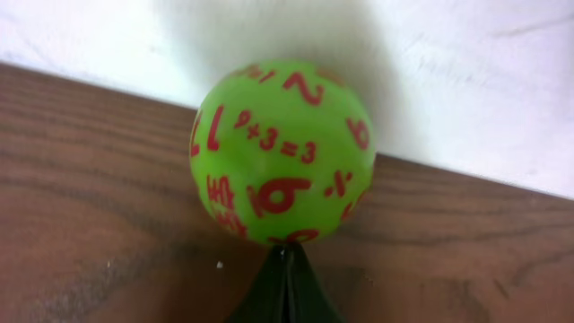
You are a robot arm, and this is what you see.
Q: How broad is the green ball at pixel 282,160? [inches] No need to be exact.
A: That'd be about 2 in.
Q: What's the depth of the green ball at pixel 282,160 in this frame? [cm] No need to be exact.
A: Estimated at 8 cm.
